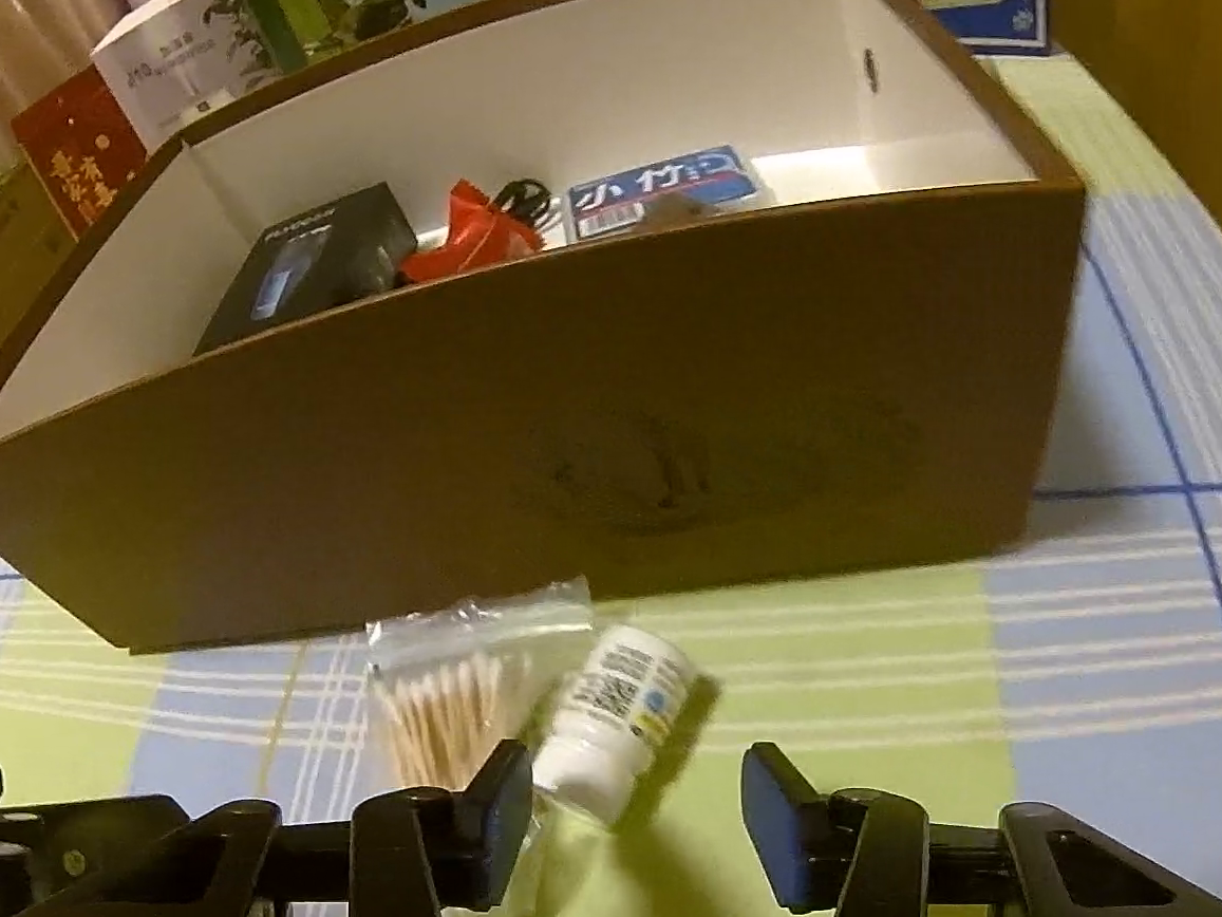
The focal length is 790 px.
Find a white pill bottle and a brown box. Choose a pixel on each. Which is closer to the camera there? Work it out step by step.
White pill bottle: at (615, 714), depth ≈ 19.2 cm
Brown box: at (821, 380), depth ≈ 16.1 cm
Depths: 16.1 < 19.2
Closer: brown box
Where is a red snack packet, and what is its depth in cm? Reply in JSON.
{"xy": [486, 232], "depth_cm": 31.0}
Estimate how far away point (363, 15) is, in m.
0.379
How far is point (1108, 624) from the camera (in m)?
0.193
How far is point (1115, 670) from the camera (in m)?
0.186
